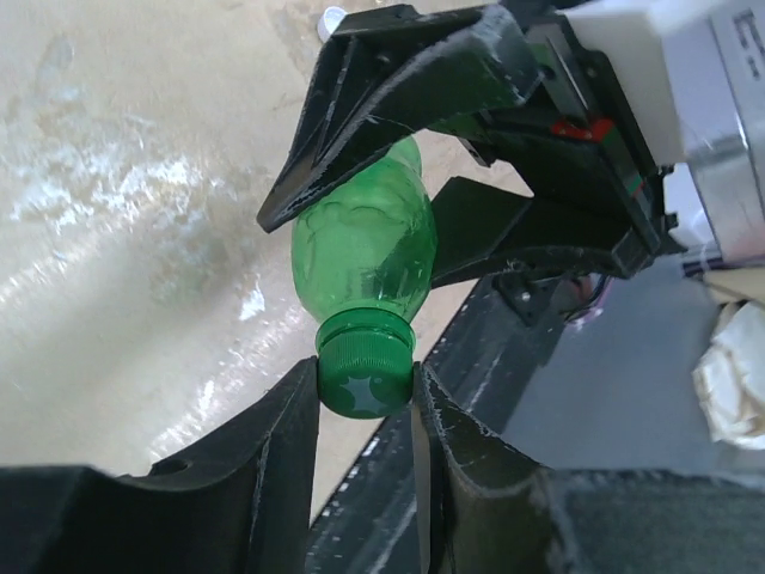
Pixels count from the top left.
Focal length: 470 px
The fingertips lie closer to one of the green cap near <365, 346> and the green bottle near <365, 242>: the green cap.
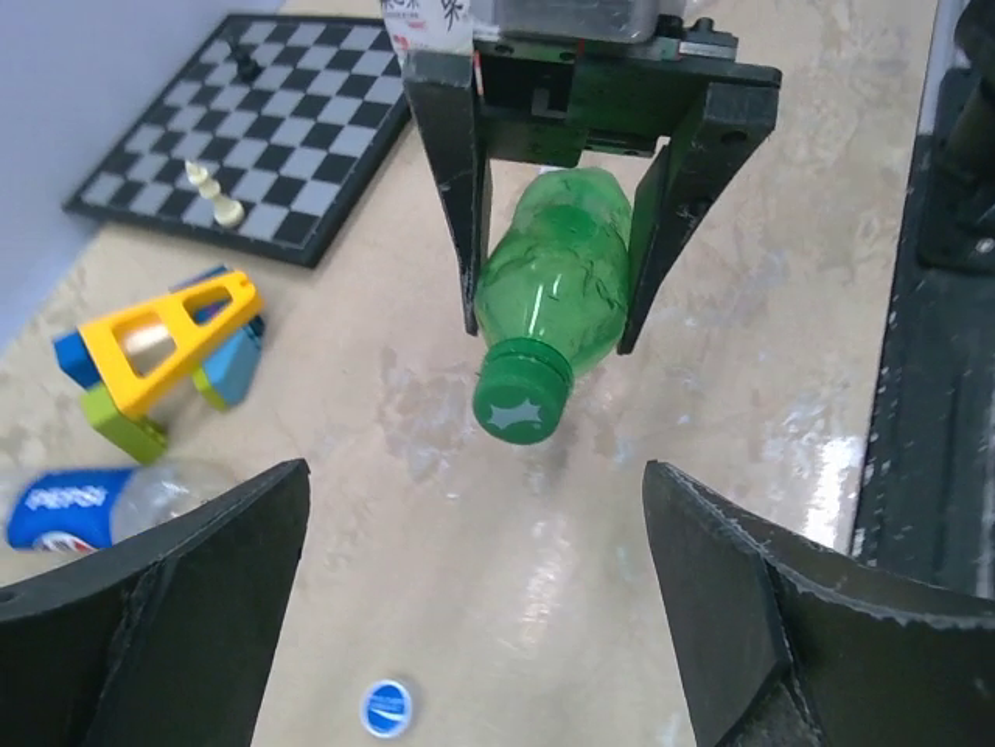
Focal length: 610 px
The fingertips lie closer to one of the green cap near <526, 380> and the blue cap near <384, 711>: the green cap.
